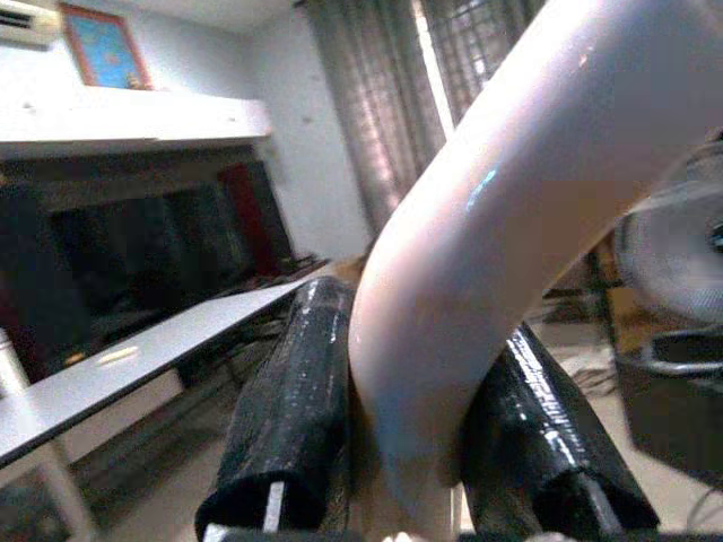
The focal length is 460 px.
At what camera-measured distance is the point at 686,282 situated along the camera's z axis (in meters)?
0.98

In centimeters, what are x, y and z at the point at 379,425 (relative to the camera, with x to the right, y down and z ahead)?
(0.3, 2.3, 6.5)

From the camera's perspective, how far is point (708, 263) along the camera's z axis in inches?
38.08

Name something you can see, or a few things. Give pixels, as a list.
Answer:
- pale curved handle [496, 213]

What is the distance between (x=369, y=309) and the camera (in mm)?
62

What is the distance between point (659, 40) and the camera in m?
0.07

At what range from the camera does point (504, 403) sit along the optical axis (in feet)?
0.20

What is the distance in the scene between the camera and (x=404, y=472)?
0.07m

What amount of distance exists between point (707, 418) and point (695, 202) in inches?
18.42

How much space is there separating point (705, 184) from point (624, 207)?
1.15m

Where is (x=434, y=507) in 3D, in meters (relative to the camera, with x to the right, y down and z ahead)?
(0.011, 0.036, 0.068)

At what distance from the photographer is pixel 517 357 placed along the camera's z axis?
66mm

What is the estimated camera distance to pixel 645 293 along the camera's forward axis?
1021mm

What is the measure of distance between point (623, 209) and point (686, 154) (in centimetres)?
1.5

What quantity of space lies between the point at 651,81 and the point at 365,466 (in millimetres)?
77
